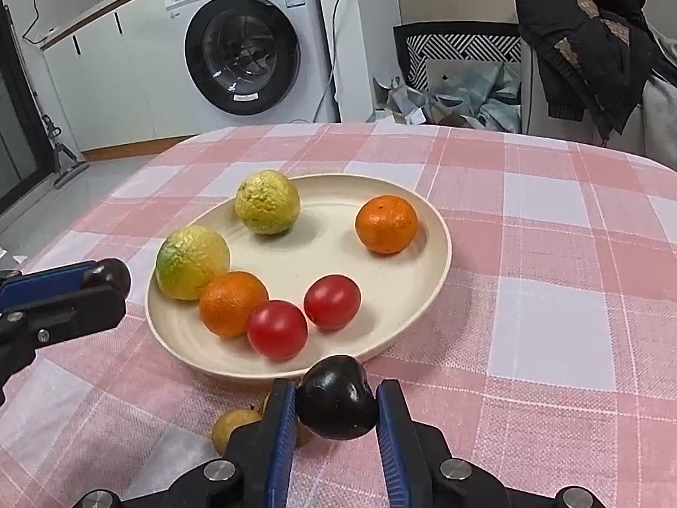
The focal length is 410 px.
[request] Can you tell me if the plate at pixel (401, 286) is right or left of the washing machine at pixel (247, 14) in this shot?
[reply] right
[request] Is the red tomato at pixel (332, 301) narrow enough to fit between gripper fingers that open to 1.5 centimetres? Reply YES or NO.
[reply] NO
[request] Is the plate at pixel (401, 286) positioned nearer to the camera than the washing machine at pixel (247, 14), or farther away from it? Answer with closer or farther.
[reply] closer
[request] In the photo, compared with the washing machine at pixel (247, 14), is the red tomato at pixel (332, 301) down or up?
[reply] down
